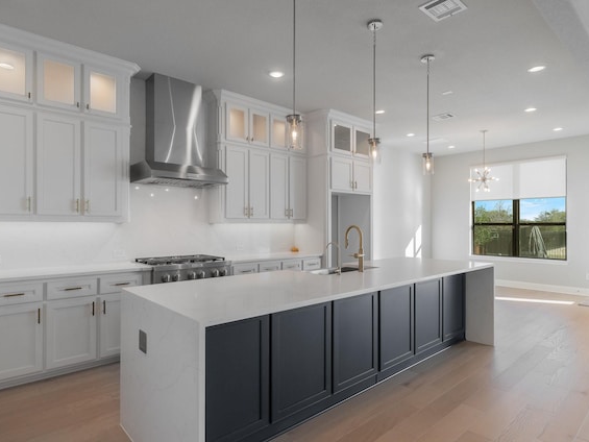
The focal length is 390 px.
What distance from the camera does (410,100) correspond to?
4963 millimetres

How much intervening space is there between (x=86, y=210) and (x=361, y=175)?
390 centimetres

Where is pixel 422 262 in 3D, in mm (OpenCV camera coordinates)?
(1393, 448, 4213)

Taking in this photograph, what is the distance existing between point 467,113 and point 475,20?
8.84 ft

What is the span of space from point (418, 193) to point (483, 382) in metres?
5.99

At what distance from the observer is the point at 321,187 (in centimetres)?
554

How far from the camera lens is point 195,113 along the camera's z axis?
14.6ft

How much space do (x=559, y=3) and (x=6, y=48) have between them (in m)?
4.09

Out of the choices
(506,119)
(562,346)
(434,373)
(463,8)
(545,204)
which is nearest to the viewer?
(463,8)

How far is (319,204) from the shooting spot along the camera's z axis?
5.57 m

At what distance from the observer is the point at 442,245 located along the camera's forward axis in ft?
29.1

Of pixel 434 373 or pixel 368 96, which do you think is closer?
pixel 434 373

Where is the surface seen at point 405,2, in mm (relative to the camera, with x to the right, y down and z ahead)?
(793, -1568, 2785)

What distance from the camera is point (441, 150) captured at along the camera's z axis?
8.27 metres

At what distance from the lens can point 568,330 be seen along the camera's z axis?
470 cm

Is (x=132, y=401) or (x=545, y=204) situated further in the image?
(x=545, y=204)

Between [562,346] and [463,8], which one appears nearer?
[463,8]

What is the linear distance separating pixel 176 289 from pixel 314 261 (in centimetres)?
312

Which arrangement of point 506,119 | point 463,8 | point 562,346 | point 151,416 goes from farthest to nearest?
point 506,119 → point 562,346 → point 463,8 → point 151,416

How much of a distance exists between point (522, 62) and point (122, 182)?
413cm

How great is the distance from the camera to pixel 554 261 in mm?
7301

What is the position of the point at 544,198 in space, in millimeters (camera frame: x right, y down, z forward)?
(4804, -430, 7457)

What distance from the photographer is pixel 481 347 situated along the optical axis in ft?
13.4
